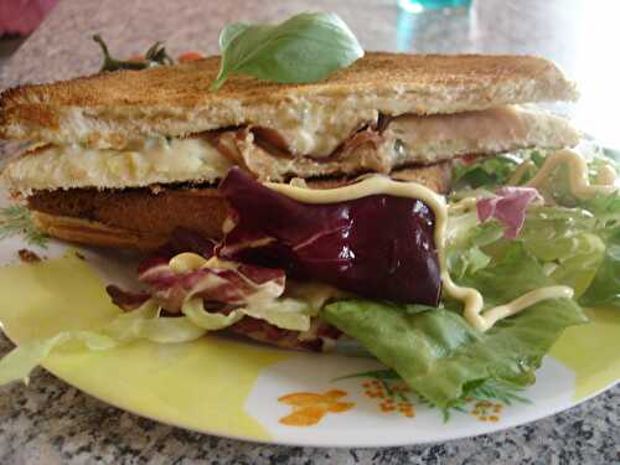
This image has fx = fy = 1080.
I want the one farther from the camera, the basil sprig or the lettuce leaf at column 455, row 342.
Answer: the basil sprig
Along the viewing direction, how far away is the purple radicchio leaf at column 337, row 241 in centimetres?
Answer: approximately 24.8 cm
Estimate, in the real 3D scene, the distance from the lettuce leaf at column 455, row 342 to the basil sprig at column 288, row 48. Measure in centimetres.
Answer: approximately 9.6 cm
